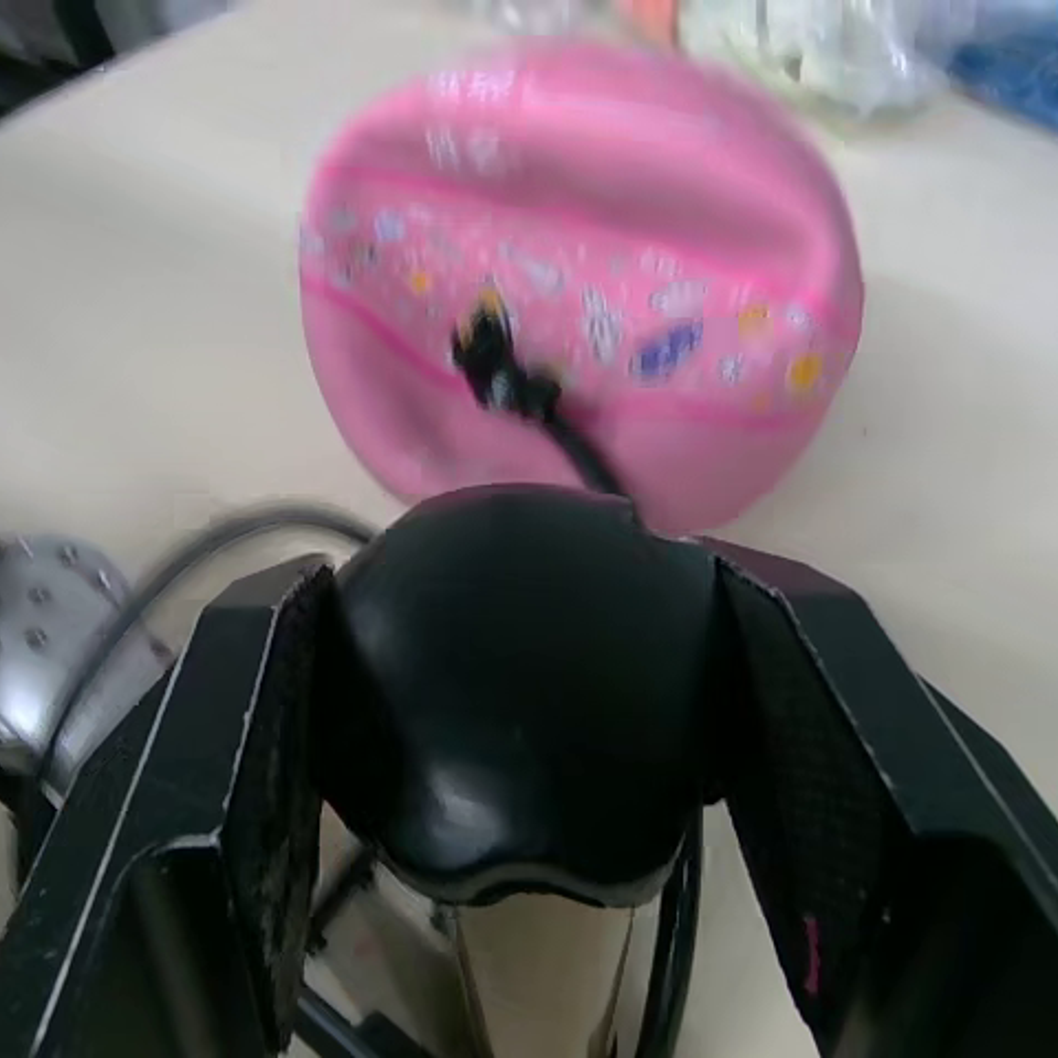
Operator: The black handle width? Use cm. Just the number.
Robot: 3.7
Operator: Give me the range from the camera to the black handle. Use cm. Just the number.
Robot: 7.4
